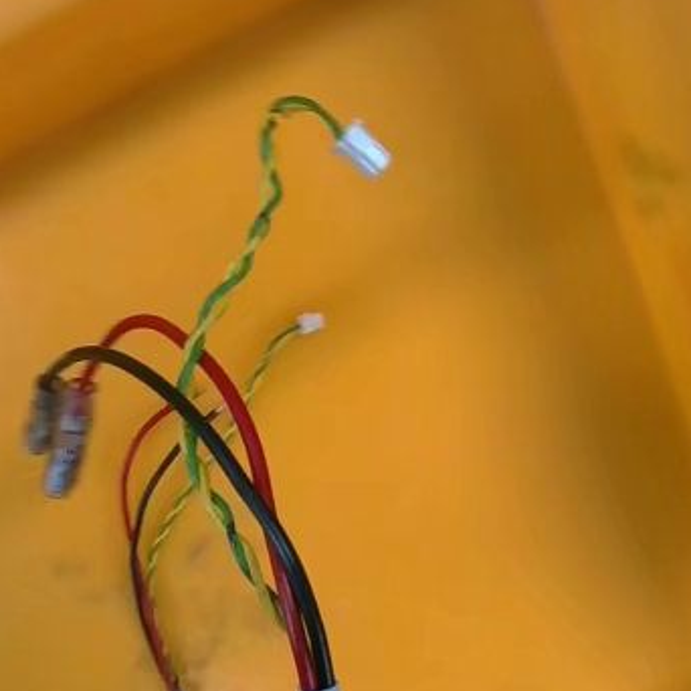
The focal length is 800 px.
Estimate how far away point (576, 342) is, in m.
0.21
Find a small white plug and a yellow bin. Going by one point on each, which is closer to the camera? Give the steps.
Small white plug: pixel (356, 144), depth ≈ 19.1 cm
Yellow bin: pixel (558, 471), depth ≈ 22.4 cm
Depths: 19.1 < 22.4
Closer to the camera: small white plug
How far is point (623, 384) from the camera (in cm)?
21.7
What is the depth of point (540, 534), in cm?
23.0
